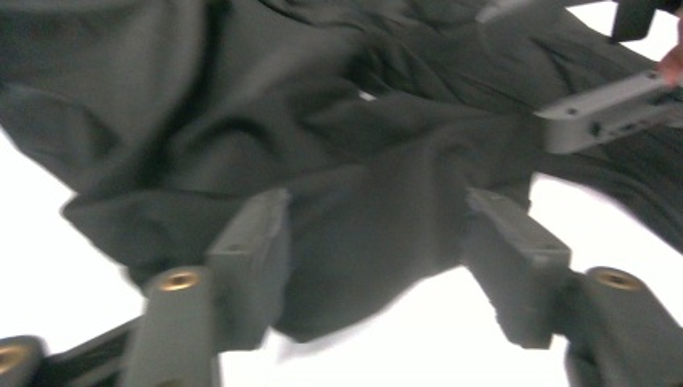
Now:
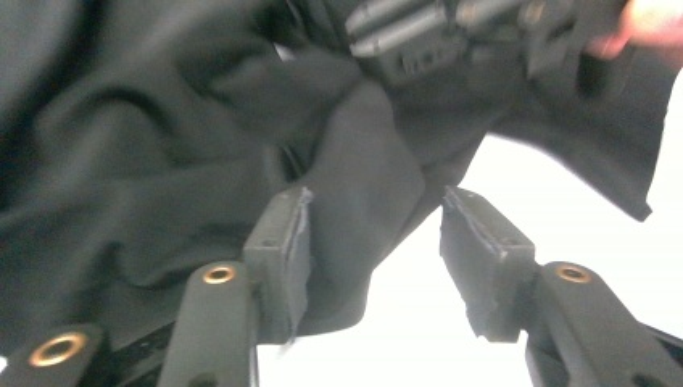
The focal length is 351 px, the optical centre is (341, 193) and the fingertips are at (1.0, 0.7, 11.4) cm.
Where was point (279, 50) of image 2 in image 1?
[364, 90]
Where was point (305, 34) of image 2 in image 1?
[384, 79]
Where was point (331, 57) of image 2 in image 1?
[408, 98]
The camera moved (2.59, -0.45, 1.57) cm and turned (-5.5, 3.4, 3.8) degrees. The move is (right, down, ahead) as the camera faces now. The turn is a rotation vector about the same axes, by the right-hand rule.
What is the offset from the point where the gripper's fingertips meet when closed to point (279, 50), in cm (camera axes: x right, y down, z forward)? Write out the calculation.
Match in image 1: (364, 90)
Lens distortion: small
Corrected for the turn = (364, 90) rotated by (5.5, -3.4, -3.8) degrees = (335, 52)
Shift in x = 335 - 279 = 56 px
Pixels from centre = 335 - 341 = -6 px
Depth = (focal length × move right - pixels from centre × move ahead) / shift = (351 × 2.59 - (-6) × 1.57) / 56 = (909.09 - (-9.42)) / 56 = 918.51 / 56 = 16.4 cm
Right of the camera = (x - centre x) × depth / focal length = (279 - 341) × 16.4 / 351 = -2.9 cm
Down from the camera = (y - centre y) × depth / focal length = (50 - 193) × 16.4 / 351 = -6.7 cm
From the fingertips = (right, down, depth) - fingertips = (-2.9, -6.7, 16.4) - (1.0, 0.7, 11.4) = (-3.9, -7.4, 5.0) cm
Would the fingertips close on that exact spot? no
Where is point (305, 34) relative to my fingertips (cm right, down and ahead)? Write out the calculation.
Match in image 1: (384, 79)
Lens distortion: small
Corrected for the turn = (384, 79) rotated by (5.5, -3.4, -3.8) degrees = (355, 39)
Shift in x = 355 - 305 = 50 px
Pixels from centre = 355 - 341 = 14 px
Depth = (focal length × move right - pixels from centre × move ahead) / shift = (351 × 2.59 - 14 × 1.57) / 50 = (909.09 - 21.98) / 50 = 887.11 / 50 = 17.7 cm
Right of the camera = (x - centre x) × depth / focal length = (305 - 341) × 17.7 / 351 = -1.8 cm
Down from the camera = (y - centre y) × depth / focal length = (34 - 193) × 17.7 / 351 = -8.0 cm
From the fingertips = (right, down, depth) - fingertips = (-1.8, -8.0, 17.7) - (1.0, 0.7, 11.4) = (-2.8, -8.7, 6.3) cm
Would the fingertips close on that exact spot? no
